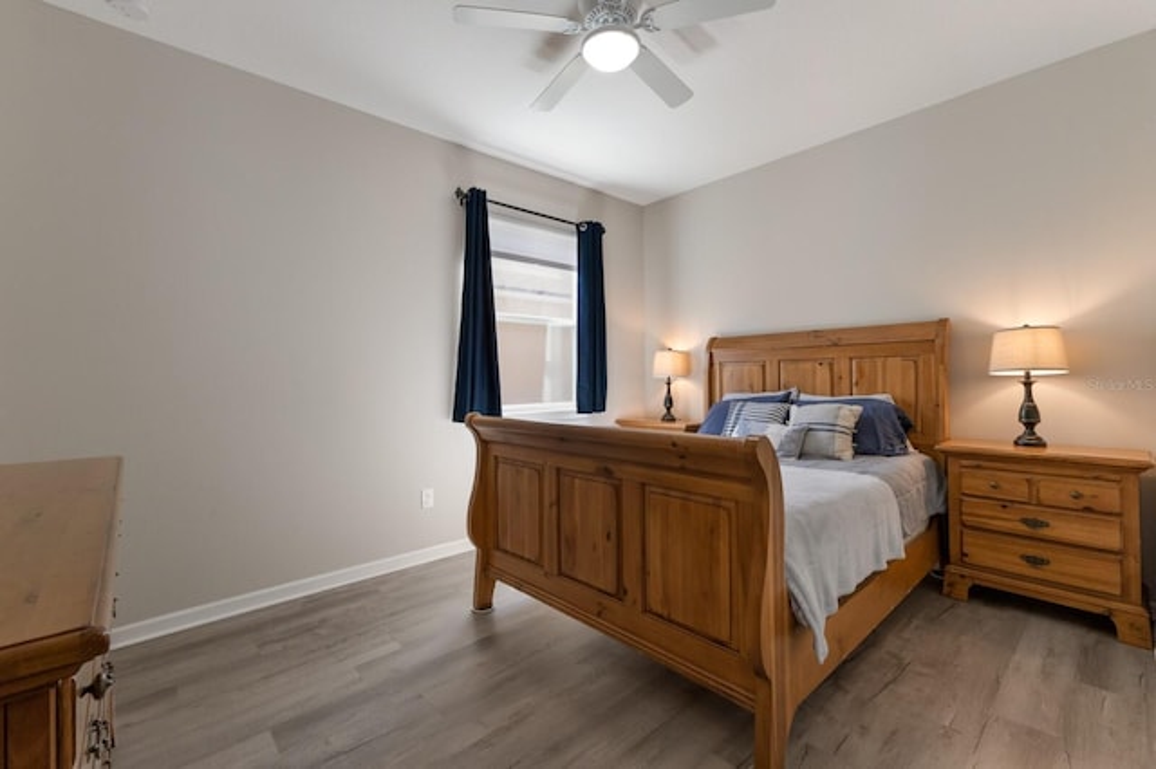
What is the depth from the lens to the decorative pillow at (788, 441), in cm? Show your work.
Edges: (764, 433), (806, 433)
Actual size across the view ≈ 23.9 cm
Size in the image = 806 − 764 = 42 px
Focal length ≈ 500 px
Depth = focal length × actual size / size in the image = 500 × 23.9 / 42 = 284.5 cm
